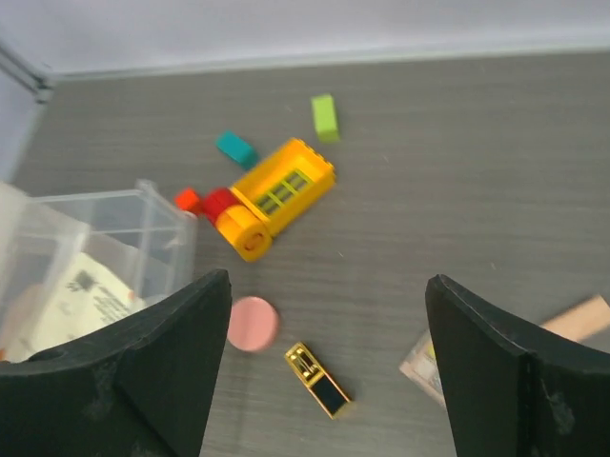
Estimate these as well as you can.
I need to know: is the spot at x=554, y=279 nearer the camera than the spot at x=125, y=192 is? True or false? False
What's the distance from my viewpoint to the spot at x=551, y=339? 8.2 cm
Give me the range from the camera to the spot at x=134, y=173. 57.5 cm
